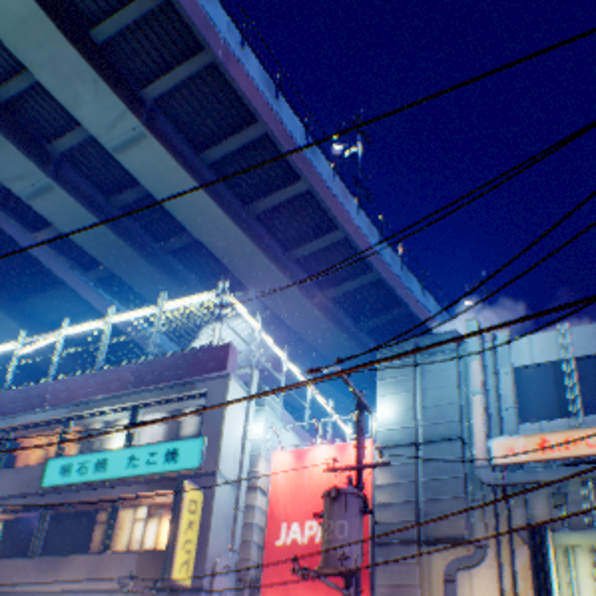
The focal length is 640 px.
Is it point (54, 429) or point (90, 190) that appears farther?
point (90, 190)

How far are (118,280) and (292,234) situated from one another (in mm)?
10684

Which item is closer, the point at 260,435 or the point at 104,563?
the point at 104,563

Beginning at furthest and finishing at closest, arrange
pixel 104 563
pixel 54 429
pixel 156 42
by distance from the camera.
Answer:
pixel 156 42 > pixel 54 429 > pixel 104 563

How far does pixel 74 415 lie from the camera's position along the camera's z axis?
20001 mm

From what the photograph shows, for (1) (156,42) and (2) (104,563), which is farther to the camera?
(1) (156,42)

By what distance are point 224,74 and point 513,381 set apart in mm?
16226

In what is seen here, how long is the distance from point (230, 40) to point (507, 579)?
71.1 ft

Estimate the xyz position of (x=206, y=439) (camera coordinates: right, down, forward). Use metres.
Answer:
(-2.50, 3.88, 16.89)

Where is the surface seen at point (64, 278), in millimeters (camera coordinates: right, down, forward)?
(-13903, -995, 38386)

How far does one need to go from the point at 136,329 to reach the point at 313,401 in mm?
13041

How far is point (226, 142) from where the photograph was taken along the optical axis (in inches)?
1100

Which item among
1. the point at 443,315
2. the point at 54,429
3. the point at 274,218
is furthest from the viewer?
the point at 443,315

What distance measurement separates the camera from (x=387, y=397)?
16.9 meters

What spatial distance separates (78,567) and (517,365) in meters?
12.8

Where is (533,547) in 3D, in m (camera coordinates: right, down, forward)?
(4.67, 4.94, 12.10)

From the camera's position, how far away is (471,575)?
45.0 ft

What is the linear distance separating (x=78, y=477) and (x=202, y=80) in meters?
16.0

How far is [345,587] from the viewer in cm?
1197

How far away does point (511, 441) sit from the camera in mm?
14915

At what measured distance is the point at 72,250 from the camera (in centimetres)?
3446

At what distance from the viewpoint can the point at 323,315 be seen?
3502 cm

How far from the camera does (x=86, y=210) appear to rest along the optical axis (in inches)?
1166
